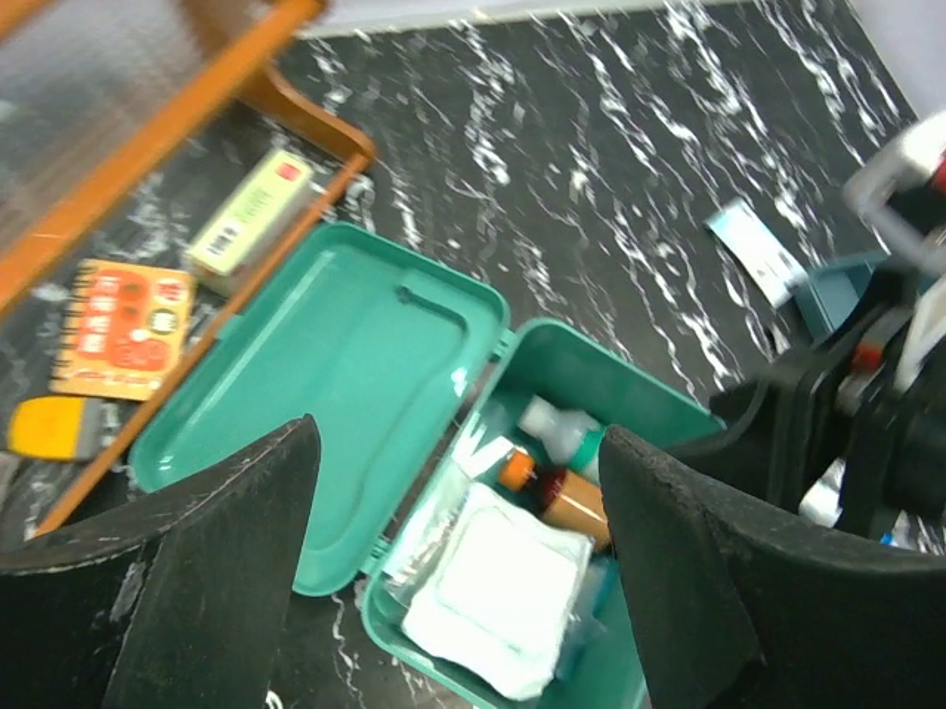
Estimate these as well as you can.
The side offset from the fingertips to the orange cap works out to 0.04 m to the right.
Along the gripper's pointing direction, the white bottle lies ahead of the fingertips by 0.15 m.
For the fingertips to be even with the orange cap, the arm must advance 0.13 m.
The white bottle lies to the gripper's right.
